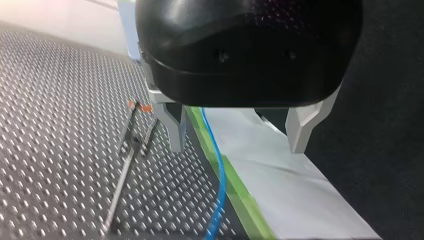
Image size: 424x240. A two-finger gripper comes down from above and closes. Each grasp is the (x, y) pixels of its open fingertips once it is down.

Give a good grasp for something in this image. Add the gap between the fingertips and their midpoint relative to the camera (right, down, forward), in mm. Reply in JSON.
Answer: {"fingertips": [[119, 138], [158, 127]], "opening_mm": 56, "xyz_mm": [-76, 3, 306]}

